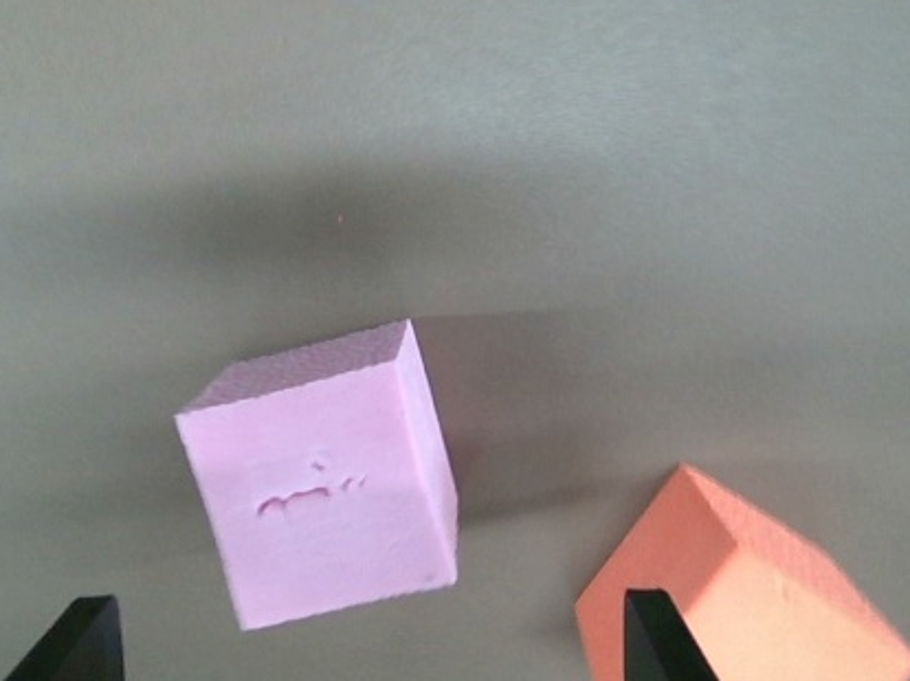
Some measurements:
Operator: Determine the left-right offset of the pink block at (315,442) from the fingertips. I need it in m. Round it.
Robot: It comes to 0.02 m to the left.
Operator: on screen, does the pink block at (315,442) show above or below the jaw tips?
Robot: In the picture, the pink block at (315,442) is above the jaw tips.
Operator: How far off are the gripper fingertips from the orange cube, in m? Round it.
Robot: It's 0.12 m.
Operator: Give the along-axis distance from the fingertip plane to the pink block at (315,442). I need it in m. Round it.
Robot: About 0.06 m along the axis.
